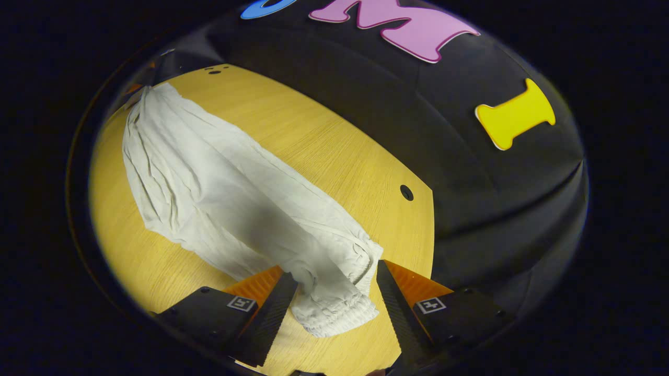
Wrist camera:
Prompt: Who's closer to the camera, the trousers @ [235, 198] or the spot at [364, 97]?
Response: the trousers @ [235, 198]

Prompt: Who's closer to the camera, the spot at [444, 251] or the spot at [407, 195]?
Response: the spot at [407, 195]

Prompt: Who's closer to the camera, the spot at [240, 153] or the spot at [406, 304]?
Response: the spot at [406, 304]

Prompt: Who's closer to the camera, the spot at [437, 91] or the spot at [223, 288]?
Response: the spot at [223, 288]

